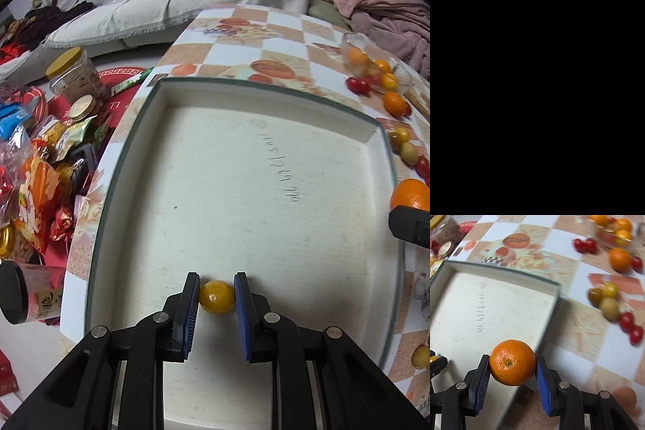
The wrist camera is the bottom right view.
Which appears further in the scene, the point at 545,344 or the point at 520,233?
the point at 520,233

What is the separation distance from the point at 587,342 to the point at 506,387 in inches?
4.56

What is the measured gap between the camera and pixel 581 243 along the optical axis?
18.5cm

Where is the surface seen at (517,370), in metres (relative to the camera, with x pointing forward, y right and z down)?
(0.098, -0.014, 0.035)

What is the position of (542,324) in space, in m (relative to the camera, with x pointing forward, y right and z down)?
(0.178, 0.006, 0.002)

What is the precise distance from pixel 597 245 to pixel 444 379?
1.100 feet

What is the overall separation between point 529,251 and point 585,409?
0.222 meters

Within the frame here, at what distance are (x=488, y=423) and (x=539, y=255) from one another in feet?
0.857

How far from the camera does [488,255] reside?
0.221 metres

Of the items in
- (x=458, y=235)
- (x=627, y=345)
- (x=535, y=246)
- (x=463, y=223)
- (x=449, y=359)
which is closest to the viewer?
(x=627, y=345)

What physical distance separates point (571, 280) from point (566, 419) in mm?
174

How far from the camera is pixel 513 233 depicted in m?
0.228

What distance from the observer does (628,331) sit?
0.500 feet

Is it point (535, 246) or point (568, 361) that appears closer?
point (568, 361)

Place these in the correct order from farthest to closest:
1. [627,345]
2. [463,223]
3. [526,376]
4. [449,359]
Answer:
[463,223] > [449,359] > [627,345] > [526,376]

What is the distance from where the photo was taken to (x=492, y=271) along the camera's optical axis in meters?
0.188

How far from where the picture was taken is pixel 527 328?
0.586 feet

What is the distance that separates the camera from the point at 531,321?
0.591 ft

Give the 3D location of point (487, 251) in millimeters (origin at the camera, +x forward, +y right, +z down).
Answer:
(224, -87, -133)

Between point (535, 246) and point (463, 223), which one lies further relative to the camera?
point (463, 223)

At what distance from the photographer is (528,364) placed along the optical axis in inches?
4.05

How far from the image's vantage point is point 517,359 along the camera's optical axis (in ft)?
0.328

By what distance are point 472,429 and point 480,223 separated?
1.380 ft
